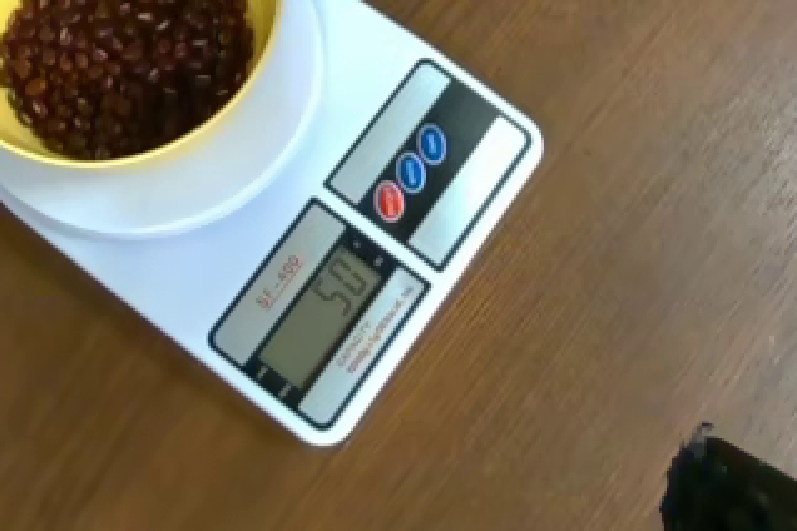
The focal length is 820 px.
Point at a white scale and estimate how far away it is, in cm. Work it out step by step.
Pixel: (286, 244)
Edges: (135, 308), (364, 4)
Size in the image = √((364 − 135)² + (308 − 4)²) = 381 px
Actual size ≈ 15.2 cm
Depth = focal length × actual size ÷ size in the image = 820 × 15.2 ÷ 381 = 32.7 cm
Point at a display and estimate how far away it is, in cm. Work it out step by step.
Pixel: (342, 286)
Edges: (278, 374), (361, 261)
Size in the image = √((361 − 278)² + (374 − 261)²) = 140 px
Actual size ≈ 5.2 cm
Depth = focal length × actual size ÷ size in the image = 820 × 5.2 ÷ 140 = 30.5 cm
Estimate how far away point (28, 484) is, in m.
0.305
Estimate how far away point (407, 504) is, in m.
0.301
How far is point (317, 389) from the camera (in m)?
0.298
